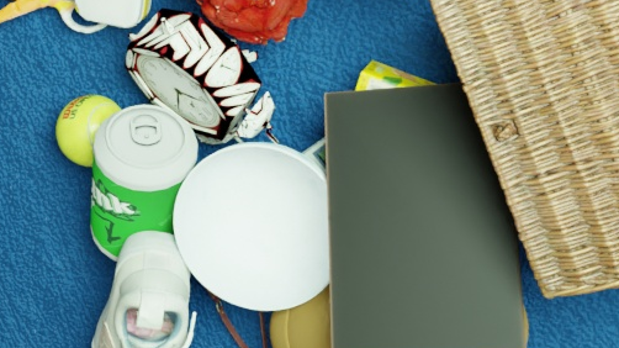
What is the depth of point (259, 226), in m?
0.916
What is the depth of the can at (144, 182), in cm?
98.7
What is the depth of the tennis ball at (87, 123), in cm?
102.6
